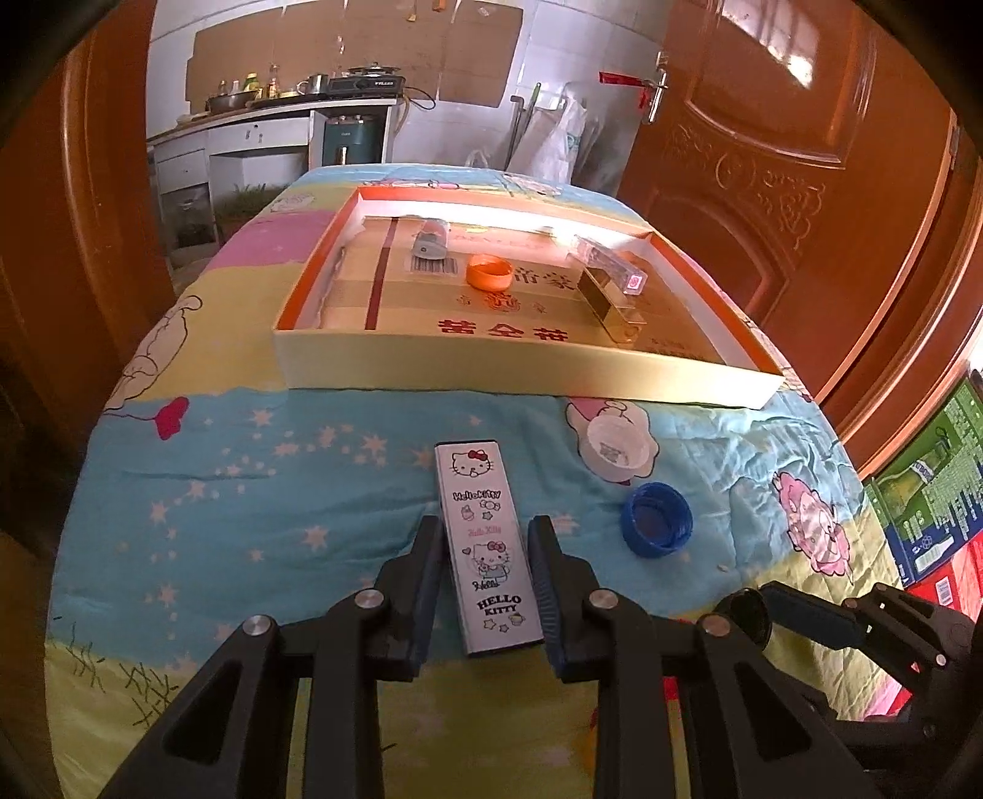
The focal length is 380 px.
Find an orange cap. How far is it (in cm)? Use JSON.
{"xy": [489, 272], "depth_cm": 23.1}
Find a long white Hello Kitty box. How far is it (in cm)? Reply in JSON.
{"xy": [477, 486], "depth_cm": 13.1}
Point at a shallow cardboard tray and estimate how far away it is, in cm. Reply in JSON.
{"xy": [492, 363], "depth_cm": 16.2}
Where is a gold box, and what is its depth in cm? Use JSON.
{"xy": [615, 302], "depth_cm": 22.2}
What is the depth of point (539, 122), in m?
1.15
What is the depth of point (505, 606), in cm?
10.5
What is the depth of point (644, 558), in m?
0.14
